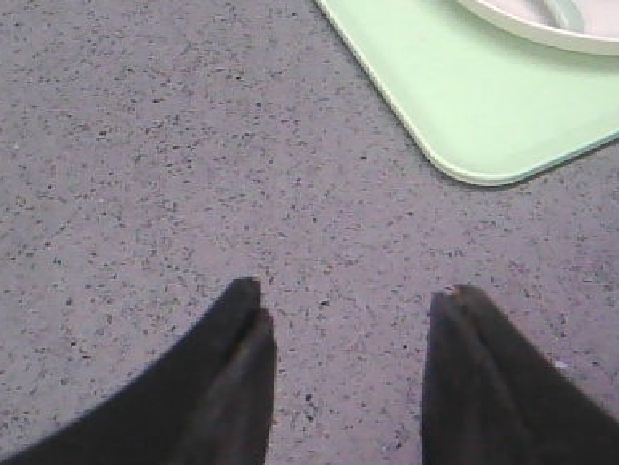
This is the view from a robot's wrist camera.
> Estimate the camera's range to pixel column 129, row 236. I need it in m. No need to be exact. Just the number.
0.37
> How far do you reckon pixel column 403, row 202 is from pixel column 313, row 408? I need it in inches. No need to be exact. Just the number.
4
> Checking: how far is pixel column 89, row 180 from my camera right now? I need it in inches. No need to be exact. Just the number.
15
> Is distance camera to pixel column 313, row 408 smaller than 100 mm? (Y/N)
N.
